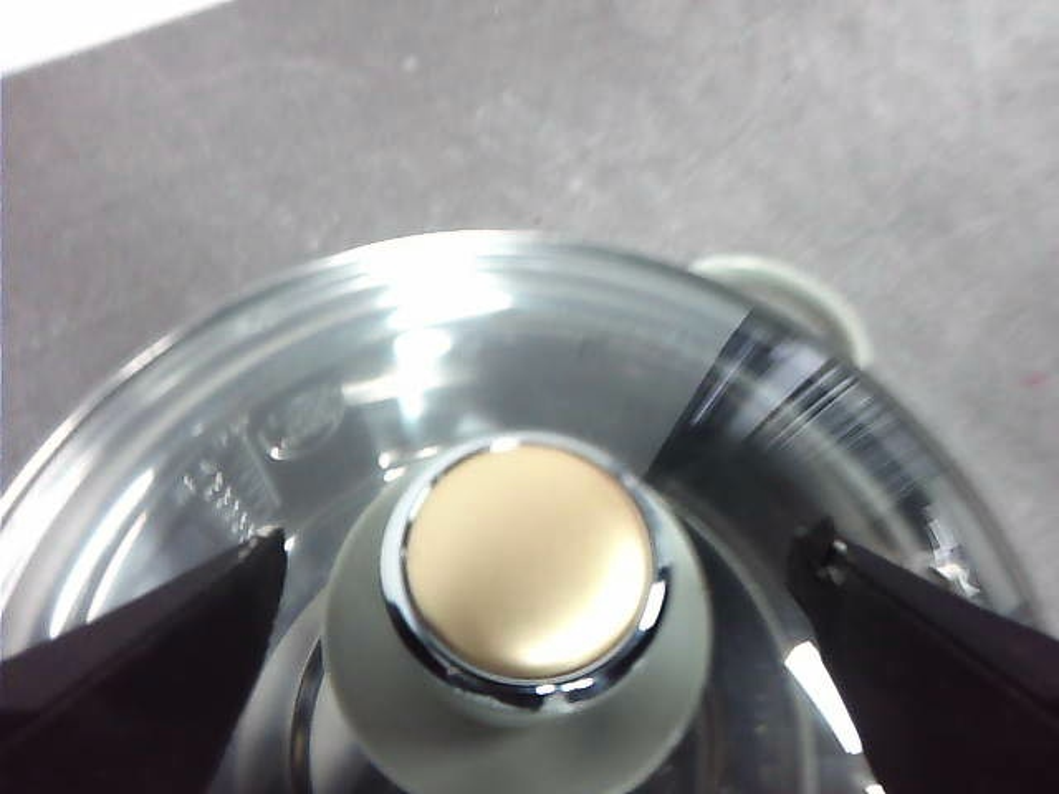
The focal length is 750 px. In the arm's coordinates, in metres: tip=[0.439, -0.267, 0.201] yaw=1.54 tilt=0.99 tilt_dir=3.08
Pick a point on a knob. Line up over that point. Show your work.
Knob: at (527, 568)
Going straight down, the gripper lands at: (541, 549)
Offset right in the picture: about -0.003 m
Offset up in the picture: about -0.006 m
Picture right, in the arm's axes = (cos(yaw), sin(yaw)) = (cos(1.54), sin(1.54)) = (0.031, 1.000)
Picture up, in the arm's axes = (-sin(yaw), cos(yaw)) = (-1.000, 0.031)
Move = offset right * picture right + offset up * picture up = -0.003 * (0.031, 1.000) + (-0.006) * (-1.000, 0.031) = (0.006, -0.003) m
Goal = tip + move = (0.439, -0.267) + (0.006, -0.003) = (0.445, -0.270) m
Length of the move = sqrt(0.006^2 + (-0.003)^2) = 0.007 m
Lined up to begin with (within 0.02 m)? 0.007 < 0.02, so yes
